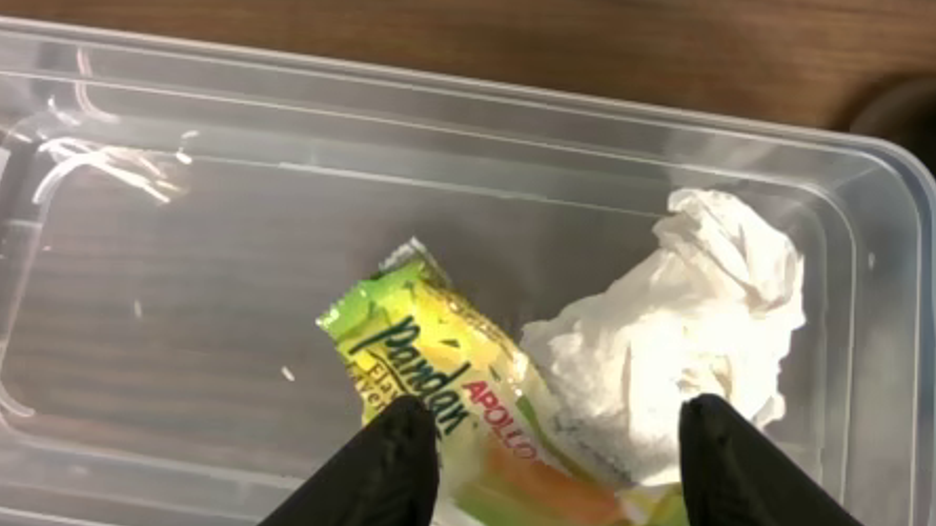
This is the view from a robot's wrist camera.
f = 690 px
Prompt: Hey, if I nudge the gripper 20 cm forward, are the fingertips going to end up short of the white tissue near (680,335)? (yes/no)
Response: No.

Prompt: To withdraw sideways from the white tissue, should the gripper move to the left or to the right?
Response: Left.

